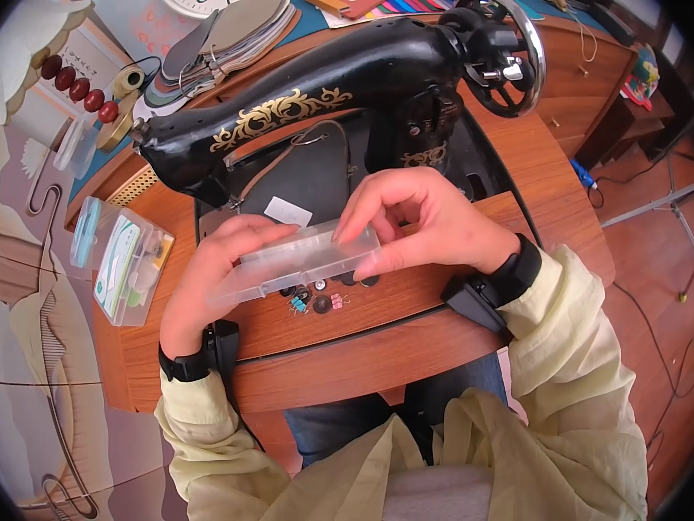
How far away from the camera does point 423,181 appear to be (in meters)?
0.174

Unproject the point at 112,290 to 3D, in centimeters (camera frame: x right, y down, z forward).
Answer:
(-34.7, 4.5, 27.7)

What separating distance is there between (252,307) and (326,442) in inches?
11.89

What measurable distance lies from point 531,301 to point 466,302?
60 millimetres

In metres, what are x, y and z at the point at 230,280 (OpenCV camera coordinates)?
(-0.104, 0.018, 0.223)

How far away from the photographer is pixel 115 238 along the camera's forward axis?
0.297 metres

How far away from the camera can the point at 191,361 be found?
21.8 cm

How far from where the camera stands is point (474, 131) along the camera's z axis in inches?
12.23

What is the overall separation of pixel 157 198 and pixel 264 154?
0.234m

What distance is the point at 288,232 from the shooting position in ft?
0.836

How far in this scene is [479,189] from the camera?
1.012 feet

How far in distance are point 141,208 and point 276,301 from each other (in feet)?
1.201

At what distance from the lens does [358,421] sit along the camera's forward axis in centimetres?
41.1

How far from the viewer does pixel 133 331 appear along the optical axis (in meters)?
0.342

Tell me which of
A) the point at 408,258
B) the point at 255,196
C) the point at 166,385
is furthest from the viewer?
the point at 255,196

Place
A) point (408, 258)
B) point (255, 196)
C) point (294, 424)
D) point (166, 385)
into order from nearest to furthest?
point (408, 258), point (166, 385), point (255, 196), point (294, 424)

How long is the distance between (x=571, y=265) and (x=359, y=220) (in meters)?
0.198

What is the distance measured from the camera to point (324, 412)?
1.375ft

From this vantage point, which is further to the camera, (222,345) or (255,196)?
(255,196)

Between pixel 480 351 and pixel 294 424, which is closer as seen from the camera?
pixel 480 351

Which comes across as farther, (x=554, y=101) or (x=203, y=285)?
(x=554, y=101)

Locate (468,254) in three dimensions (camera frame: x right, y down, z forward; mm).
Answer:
(90, -4, 182)

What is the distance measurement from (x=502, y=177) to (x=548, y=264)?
0.163 metres
